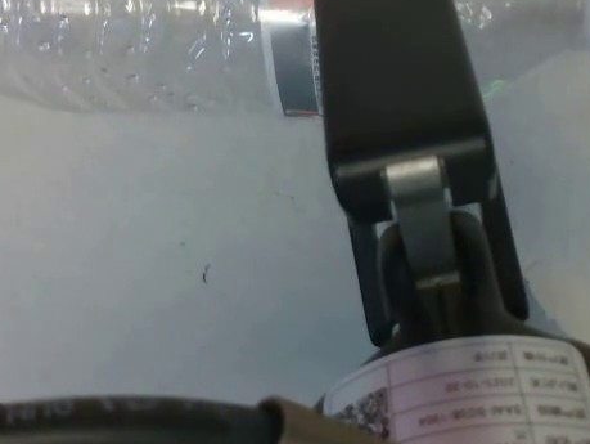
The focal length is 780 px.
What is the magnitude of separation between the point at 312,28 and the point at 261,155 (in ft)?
0.42

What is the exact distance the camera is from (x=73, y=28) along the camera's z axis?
242 millimetres

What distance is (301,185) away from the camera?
359 millimetres

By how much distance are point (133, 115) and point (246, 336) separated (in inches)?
6.45

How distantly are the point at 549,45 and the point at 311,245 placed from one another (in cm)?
17.4

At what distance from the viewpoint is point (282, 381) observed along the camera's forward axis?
0.48 m

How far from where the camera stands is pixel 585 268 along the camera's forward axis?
0.37m

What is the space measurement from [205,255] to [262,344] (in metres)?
0.08

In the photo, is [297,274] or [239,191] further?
[297,274]

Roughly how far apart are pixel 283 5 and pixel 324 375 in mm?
293

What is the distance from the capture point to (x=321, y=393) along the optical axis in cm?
48.8

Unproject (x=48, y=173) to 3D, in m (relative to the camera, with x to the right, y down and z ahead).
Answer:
(-0.116, -0.023, 0.375)

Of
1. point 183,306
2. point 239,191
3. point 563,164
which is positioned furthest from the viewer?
point 183,306

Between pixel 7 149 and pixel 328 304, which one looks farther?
pixel 328 304

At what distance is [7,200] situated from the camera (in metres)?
0.39

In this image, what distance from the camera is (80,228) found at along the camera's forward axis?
40.2cm

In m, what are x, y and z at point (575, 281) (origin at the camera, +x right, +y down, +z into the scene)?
(0.137, 0.029, 0.379)

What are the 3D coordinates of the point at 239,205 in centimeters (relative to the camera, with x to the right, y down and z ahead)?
(-2.6, -0.8, 37.3)

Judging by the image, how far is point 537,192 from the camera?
343mm

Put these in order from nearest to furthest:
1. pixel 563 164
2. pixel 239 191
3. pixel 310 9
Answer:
pixel 310 9 < pixel 563 164 < pixel 239 191

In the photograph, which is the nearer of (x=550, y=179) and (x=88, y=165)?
(x=550, y=179)

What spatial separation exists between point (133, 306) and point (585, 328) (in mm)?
246

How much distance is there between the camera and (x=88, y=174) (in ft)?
1.22
